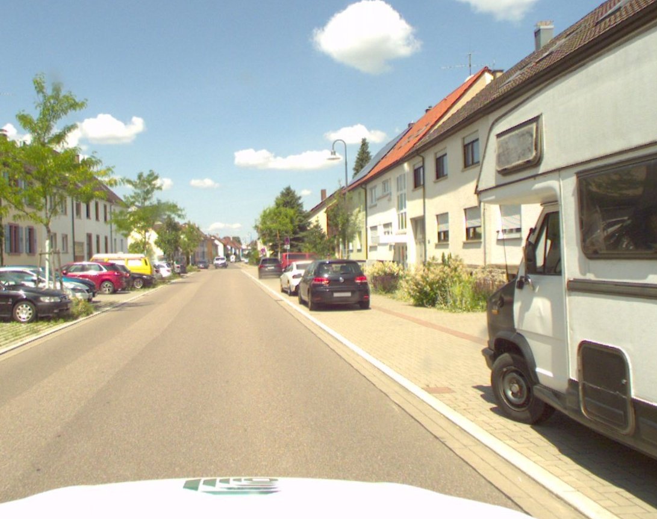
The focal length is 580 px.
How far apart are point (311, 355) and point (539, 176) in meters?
5.50

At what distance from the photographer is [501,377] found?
5.84 m

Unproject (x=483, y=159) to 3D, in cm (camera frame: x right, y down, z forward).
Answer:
(133, -90, 568)

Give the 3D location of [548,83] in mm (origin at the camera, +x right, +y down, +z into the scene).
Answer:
(1493, -1235, 4505)

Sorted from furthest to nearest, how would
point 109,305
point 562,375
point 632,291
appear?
point 109,305, point 562,375, point 632,291

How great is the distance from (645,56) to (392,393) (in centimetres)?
428

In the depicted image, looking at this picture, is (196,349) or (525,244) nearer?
(525,244)

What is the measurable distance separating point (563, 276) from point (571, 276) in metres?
0.09

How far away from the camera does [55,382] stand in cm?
709

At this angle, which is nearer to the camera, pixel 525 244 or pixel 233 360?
pixel 525 244

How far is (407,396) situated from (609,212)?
3.19 metres

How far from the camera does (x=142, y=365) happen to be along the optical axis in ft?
26.8

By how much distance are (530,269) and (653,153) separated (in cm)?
182

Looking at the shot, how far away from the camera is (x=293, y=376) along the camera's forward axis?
752 centimetres

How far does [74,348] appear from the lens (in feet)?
32.8

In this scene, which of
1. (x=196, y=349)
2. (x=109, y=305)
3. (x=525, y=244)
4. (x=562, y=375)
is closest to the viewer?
(x=562, y=375)

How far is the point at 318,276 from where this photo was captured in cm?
1708

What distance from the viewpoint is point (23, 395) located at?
639 centimetres

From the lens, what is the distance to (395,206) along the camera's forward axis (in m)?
36.1

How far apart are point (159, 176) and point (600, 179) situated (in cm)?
3468

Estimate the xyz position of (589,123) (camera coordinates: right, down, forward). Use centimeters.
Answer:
(160, -86, 410)

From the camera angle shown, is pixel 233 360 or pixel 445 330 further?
pixel 445 330

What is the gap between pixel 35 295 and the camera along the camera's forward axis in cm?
1418
